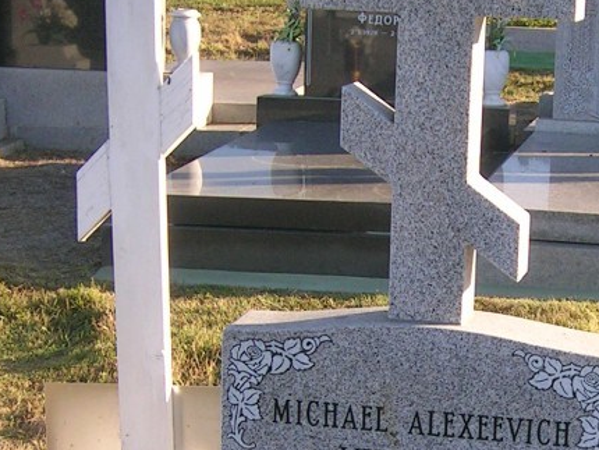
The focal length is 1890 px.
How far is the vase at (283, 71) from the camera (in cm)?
899.0
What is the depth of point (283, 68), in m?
8.915
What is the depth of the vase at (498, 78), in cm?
886.6
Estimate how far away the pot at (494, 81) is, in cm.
886.6
